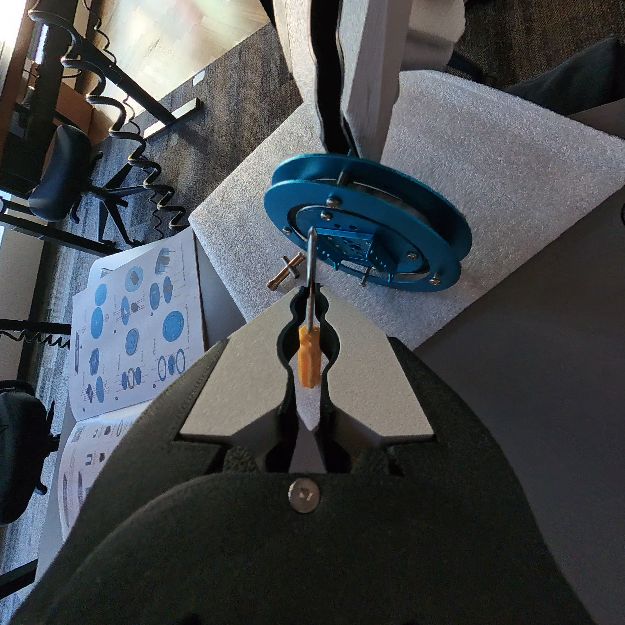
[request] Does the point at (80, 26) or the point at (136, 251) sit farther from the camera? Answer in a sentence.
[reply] From the camera's viewpoint, the farther of the point at (80, 26) and the point at (136, 251) is the point at (80, 26).
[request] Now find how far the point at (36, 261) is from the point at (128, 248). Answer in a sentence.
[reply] In the real scene, the point at (128, 248) and the point at (36, 261) are separated by 140.8 centimeters, point to point.
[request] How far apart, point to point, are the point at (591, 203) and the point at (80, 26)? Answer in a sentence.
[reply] A string stretched from the point at (591, 203) to the point at (80, 26) would measure 475.9 centimeters.
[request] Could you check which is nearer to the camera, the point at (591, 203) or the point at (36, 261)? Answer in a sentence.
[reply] Of the point at (591, 203) and the point at (36, 261), the one in front from the camera's view is the point at (591, 203).
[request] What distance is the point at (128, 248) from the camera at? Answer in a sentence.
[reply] Seen from the camera, the point at (128, 248) lies at a depth of 182.7 centimeters.
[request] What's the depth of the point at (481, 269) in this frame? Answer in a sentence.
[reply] The point at (481, 269) appears at a camera distance of 18.1 centimeters.
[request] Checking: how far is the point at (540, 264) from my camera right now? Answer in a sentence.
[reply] The range from the camera to the point at (540, 264) is 16.7 centimeters.
